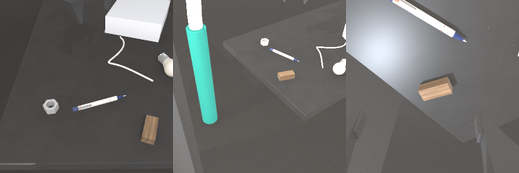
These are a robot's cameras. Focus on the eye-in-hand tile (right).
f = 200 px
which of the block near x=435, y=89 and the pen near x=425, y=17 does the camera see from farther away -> block
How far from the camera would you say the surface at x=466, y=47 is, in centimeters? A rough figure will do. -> 33
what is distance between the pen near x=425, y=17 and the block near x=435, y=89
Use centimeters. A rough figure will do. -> 13
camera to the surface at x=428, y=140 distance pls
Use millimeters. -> 1516
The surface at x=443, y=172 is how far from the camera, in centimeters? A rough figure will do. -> 180
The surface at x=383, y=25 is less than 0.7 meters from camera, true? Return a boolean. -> True
